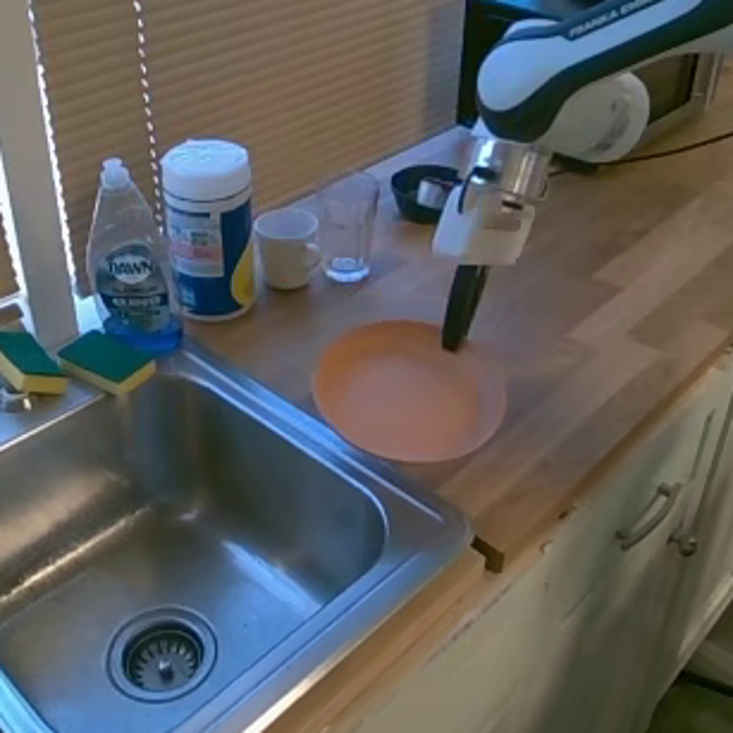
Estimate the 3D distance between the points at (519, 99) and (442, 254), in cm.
17.5
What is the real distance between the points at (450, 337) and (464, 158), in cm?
19.0
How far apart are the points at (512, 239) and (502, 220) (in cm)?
4.7
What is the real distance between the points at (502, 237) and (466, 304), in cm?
8.2
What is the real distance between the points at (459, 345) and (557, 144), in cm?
25.0
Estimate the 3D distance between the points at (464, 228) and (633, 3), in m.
0.26
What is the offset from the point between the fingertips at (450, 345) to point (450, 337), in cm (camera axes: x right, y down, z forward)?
-0.1, -0.8, -0.9
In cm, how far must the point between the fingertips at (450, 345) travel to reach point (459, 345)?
1.4
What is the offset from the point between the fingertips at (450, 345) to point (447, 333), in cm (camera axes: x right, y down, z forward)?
-0.4, -1.3, -0.8
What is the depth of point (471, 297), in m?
1.01
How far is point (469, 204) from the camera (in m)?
0.92
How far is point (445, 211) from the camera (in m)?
0.93
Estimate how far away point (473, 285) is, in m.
1.00
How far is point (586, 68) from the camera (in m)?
0.80
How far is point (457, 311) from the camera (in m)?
1.01
